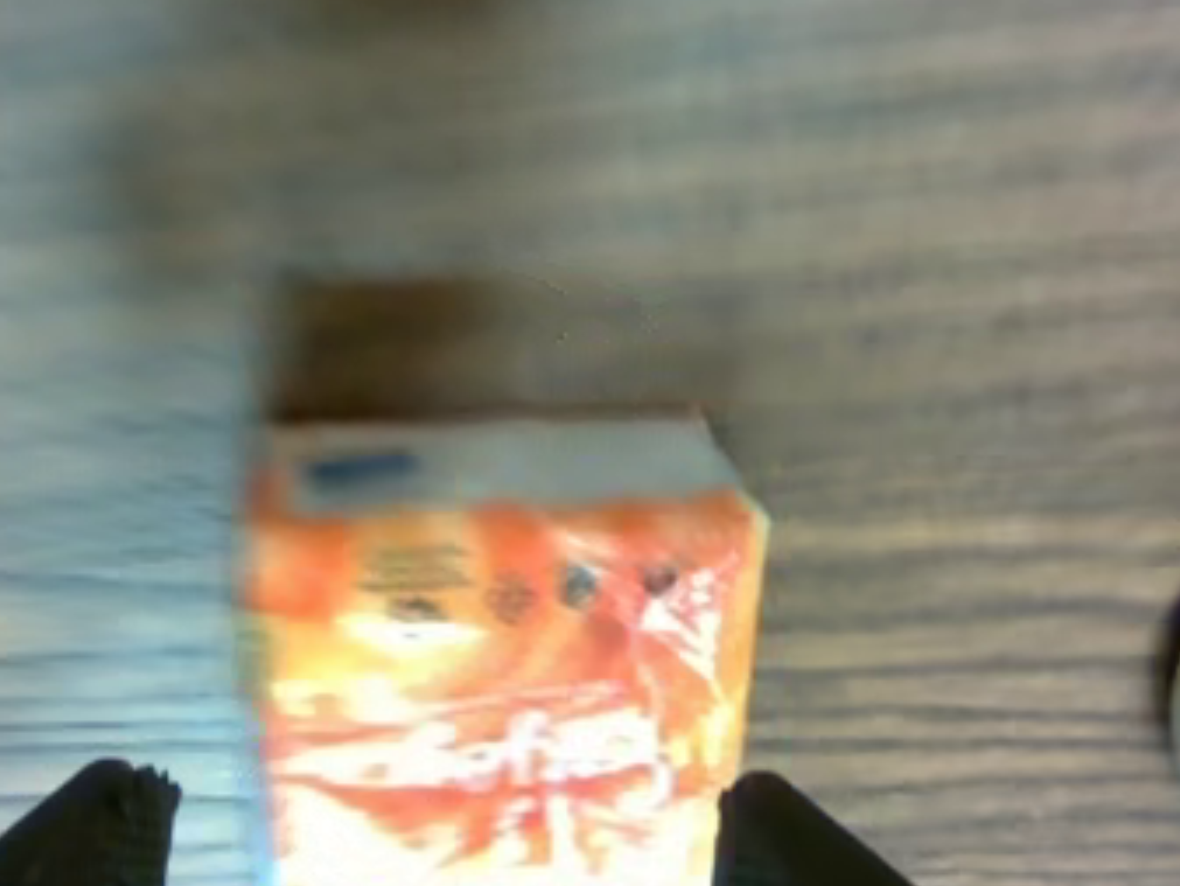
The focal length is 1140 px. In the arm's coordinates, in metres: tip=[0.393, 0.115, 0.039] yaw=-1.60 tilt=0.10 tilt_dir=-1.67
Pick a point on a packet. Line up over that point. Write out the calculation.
Packet: pixel (498, 590)
Going straight down, the gripper lands at: (426, 689)
Offset right in the picture ≈ 0.007 m
Offset up in the picture ≈ 0.009 m
Picture right, in the arm's axes = (cos(yaw), sin(yaw)) = (cos(-1.60), sin(-1.60)) = (-0.029, -1.000)
Picture up, in the arm's axes = (-sin(yaw), cos(yaw)) = (1.000, -0.029)
Move = offset right × picture right + offset up × picture up = 0.007 × (-0.029, -1.000) + 0.009 × (1.000, -0.029) = (0.009, -0.007) m
Goal = tip + move = (0.393, 0.115) + (0.009, -0.007) = (0.402, 0.108) m
Distance to move = √(0.009² + (-0.007)²) = 0.011 m
Lined up before moving (within 0.02 m)? 0.011 < 0.02, so yes
